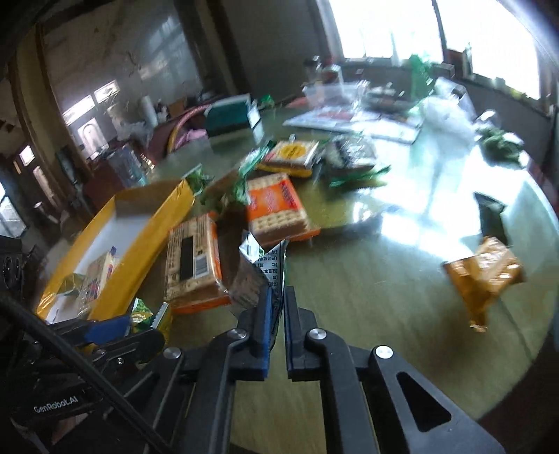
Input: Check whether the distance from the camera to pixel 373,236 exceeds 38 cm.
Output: no
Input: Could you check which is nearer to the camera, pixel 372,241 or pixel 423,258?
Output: pixel 423,258
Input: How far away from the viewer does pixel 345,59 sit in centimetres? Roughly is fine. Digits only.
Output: 113
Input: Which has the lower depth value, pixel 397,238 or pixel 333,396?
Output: pixel 333,396
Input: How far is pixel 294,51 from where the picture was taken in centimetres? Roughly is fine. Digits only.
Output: 121
